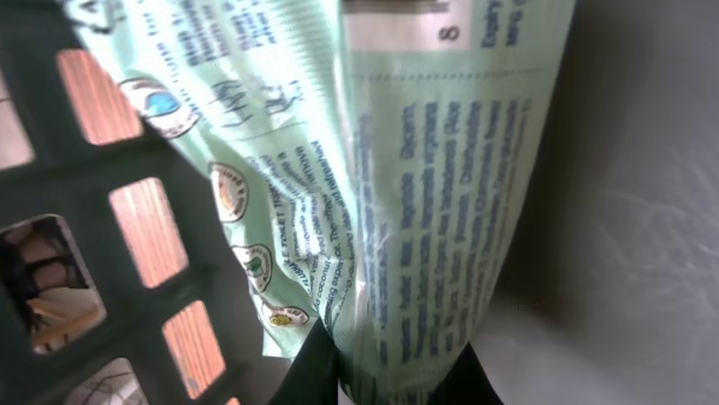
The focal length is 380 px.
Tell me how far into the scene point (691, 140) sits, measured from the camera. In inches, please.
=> ~2.7 inches
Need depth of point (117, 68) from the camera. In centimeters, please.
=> ~7.2 centimeters
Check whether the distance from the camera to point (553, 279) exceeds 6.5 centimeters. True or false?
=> true
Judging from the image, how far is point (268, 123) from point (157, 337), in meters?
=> ~0.063 meters
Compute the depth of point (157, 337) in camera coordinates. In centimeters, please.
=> ~9.4 centimeters
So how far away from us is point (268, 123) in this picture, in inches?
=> ~2.8 inches
